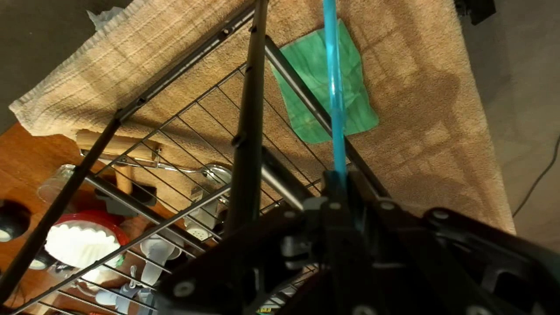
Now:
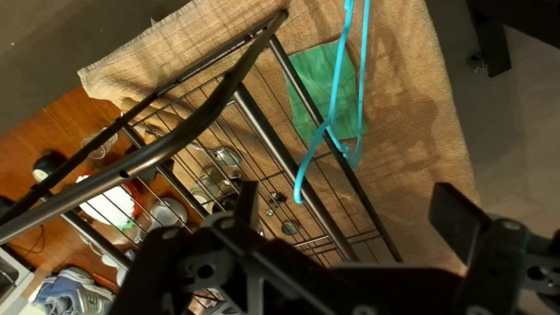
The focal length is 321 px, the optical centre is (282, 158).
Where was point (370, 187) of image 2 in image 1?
[384, 179]
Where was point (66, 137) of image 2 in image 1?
[17, 183]
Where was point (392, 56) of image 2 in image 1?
[402, 31]
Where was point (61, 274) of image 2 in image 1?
out of view
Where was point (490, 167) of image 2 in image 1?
hidden
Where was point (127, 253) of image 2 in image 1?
[123, 288]
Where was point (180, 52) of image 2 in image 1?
[138, 64]
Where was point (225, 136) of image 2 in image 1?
[215, 152]
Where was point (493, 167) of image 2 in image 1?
hidden
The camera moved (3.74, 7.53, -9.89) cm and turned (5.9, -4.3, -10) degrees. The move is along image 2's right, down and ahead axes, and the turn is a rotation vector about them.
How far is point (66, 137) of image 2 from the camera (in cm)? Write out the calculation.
Same point in image 1: (17, 183)
Lens distortion: small
Without the rotation = (17, 183) rotated by (-5.9, 4.3, 10) degrees = (51, 172)
Shift in y = 172 - 137 = 35 px
Pixels from centre = 172 - 158 = 14 px
Depth = (focal length · move down - pixels from centre · move ahead) / shift = (321 · 7.53 - 14 · (-9.89)) / 35 = (2417.13 - (-138.46)) / 35 = 2555.59 / 35 = 73.0 cm
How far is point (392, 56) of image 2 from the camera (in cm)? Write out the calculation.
Same point in image 1: (402, 31)
Lens distortion: small
Without the rotation = (402, 31) rotated by (-5.9, 4.3, 10) degrees = (444, 89)
Shift in x = 444 - 392 = 52 px
Pixels from centre = 444 - 282 = 162 px
Depth = (focal length · move right - pixels from centre · move ahead) / shift = (321 · 3.74 - 162 · (-9.89)) / 52 = (1200.54 - (-1602.18)) / 52 = 2802.72 / 52 = 53.9 cm
